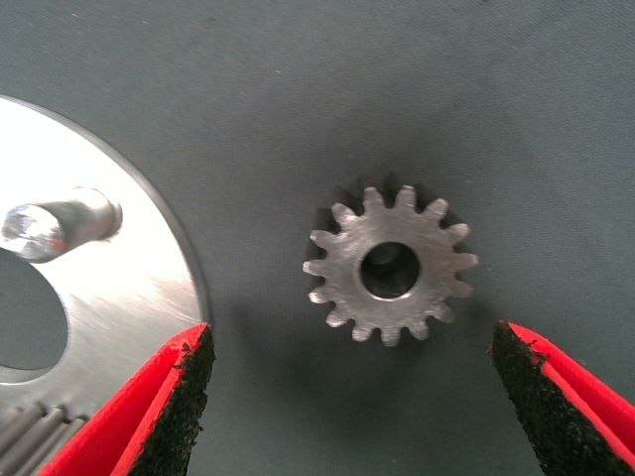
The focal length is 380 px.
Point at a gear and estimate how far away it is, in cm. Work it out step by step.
Pixel: (413, 232)
Endpoints: (377, 327), (406, 186)
Size in pixels = √((406 - 377)² + (327 - 186)²) = 144 px
Real size ≈ 3.7 cm
Depth = focal length · real size / size in pixels = 380 · 3.7 / 144 = 9.8 cm
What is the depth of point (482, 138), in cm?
10.8
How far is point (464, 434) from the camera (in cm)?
13.8
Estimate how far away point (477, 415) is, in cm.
13.6
